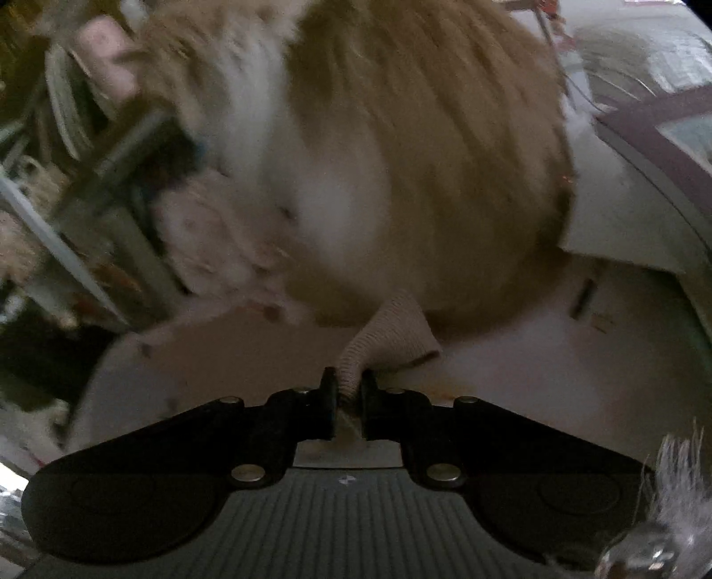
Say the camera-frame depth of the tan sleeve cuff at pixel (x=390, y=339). 15.2 centimetres.
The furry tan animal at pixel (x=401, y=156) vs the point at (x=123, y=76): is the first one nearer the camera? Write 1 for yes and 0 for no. 1
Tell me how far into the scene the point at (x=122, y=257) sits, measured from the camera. 49.6 centimetres.
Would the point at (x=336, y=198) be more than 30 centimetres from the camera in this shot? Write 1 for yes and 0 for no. 0
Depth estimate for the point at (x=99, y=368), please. 66.2 centimetres.
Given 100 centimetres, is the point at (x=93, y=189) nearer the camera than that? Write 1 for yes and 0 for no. 1
